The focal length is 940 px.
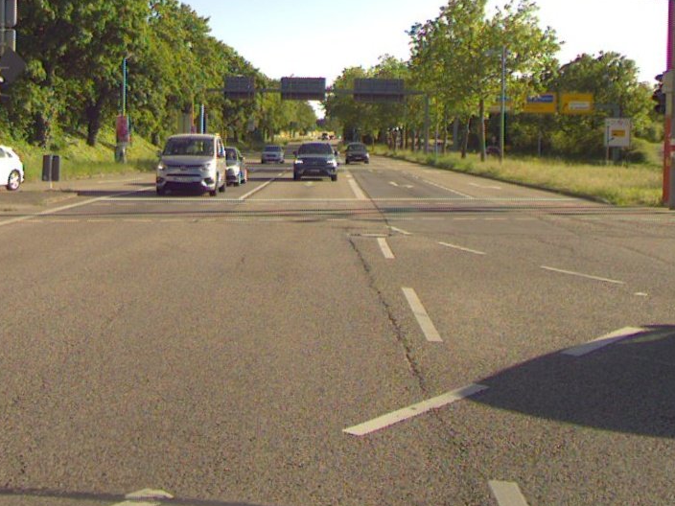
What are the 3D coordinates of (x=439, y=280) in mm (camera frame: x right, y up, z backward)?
(1011, -252, -10450)

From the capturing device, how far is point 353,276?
1041cm

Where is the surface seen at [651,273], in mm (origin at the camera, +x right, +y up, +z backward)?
(3335, -171, -11531)

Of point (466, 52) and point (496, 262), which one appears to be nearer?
point (496, 262)

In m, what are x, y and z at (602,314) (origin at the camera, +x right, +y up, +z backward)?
(2.16, -0.47, -8.84)

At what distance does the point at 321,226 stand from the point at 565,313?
310 inches

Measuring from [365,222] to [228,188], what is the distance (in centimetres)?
980

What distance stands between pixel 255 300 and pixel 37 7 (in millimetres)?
34163

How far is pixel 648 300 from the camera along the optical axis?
31.5ft

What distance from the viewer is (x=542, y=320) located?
8384 millimetres

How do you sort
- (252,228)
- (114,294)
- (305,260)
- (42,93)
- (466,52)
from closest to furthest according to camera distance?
(114,294) < (305,260) < (252,228) < (42,93) < (466,52)

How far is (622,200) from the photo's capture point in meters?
24.2

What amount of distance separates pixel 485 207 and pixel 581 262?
27.9ft

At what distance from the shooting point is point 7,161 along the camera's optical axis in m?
28.5

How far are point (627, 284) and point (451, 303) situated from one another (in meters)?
2.53

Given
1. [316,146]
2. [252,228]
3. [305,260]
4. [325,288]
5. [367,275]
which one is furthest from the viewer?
[316,146]

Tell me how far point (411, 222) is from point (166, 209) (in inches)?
187

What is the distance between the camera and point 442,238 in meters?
14.8

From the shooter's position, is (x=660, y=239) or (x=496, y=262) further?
(x=660, y=239)

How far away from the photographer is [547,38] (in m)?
61.3

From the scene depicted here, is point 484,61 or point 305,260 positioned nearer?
point 305,260

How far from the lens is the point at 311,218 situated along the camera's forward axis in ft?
57.6

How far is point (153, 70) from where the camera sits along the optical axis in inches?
2137
